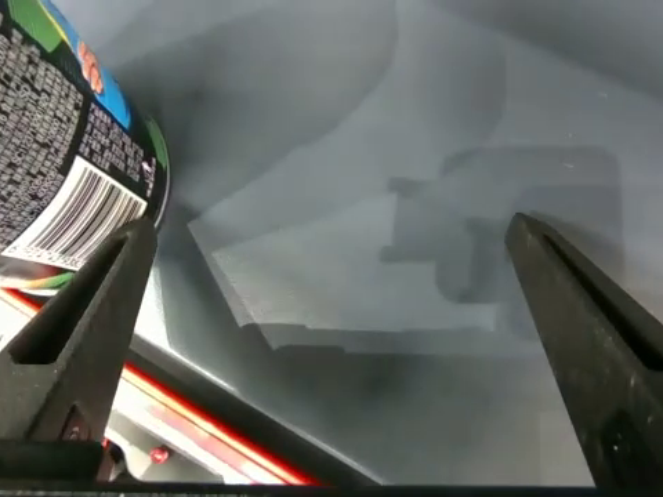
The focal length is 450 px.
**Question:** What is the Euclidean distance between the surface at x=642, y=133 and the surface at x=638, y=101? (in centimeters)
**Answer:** approx. 1.0 centimeters

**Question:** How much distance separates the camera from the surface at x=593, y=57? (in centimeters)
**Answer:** approx. 15.6 centimeters

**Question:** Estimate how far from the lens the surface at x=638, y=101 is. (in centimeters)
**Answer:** approx. 15.4 centimeters

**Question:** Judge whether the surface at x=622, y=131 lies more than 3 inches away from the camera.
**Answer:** yes

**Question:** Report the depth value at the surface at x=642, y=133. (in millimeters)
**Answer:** approx. 154 millimeters

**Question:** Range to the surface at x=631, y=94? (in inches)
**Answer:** approx. 6.1 inches

